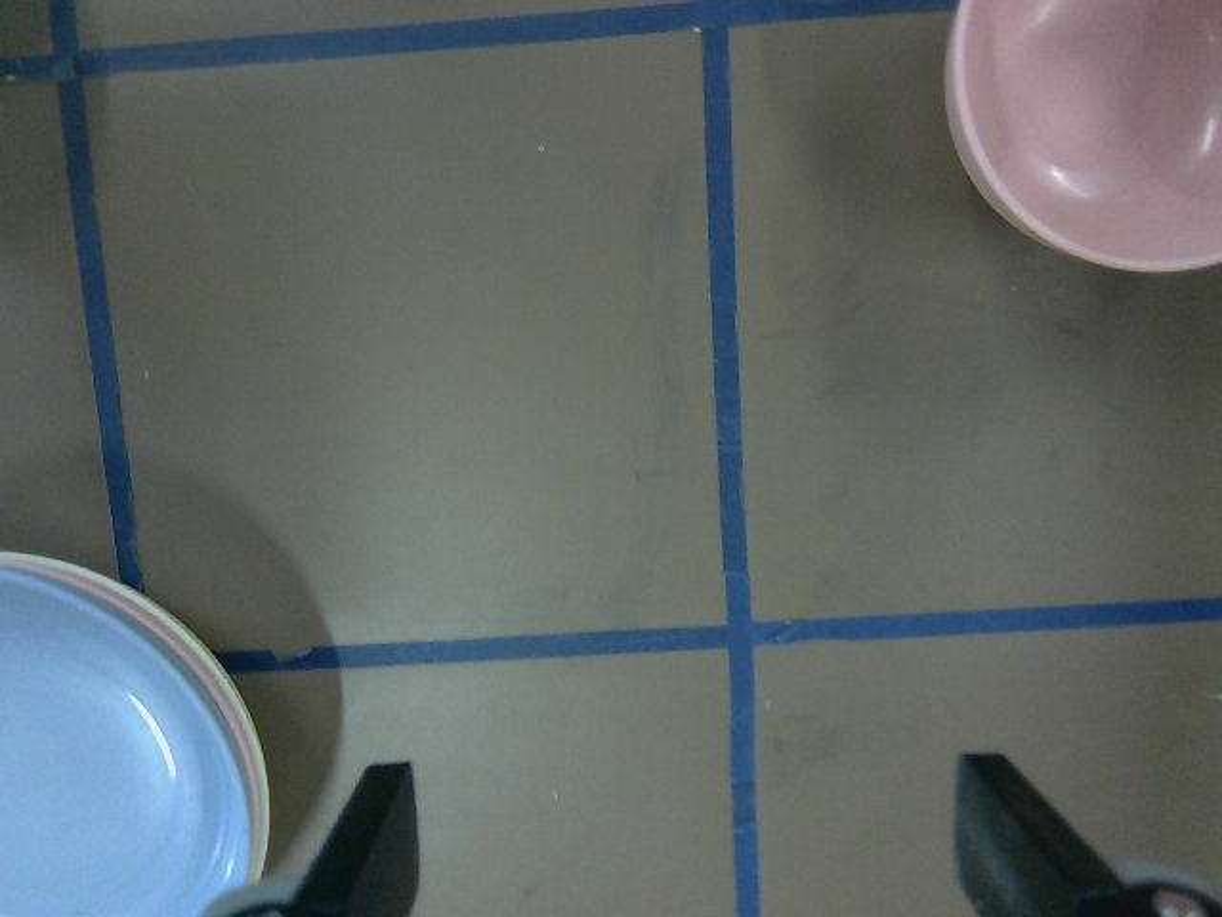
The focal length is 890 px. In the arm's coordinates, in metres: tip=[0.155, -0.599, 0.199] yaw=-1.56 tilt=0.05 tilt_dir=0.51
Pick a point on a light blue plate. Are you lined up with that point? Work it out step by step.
Light blue plate: pixel (125, 807)
Spot straight below the gripper: (657, 568)
Gap right in the image ≈ -0.224 m
Gap up in the image ≈ -0.096 m
Image right, in the arm's axes = (cos(yaw), sin(yaw)) = (cos(-1.56), sin(-1.56)) = (0.011, -1.000)
Image up, in the arm's axes = (-sin(yaw), cos(yaw)) = (1.000, 0.011)
Move = gap right × image right + gap up × image up = -0.224 × (0.011, -1.000) + (-0.096) × (1.000, 0.011) = (-0.098, 0.223) m
Goal = tip + move = (0.155, -0.599) + (-0.098, 0.223) = (0.057, -0.376) m
Length of the move = √((-0.098)² + 0.223²) = 0.244 m
Lined up (within 0.02 m)? 0.244 ≥ 0.02, so no
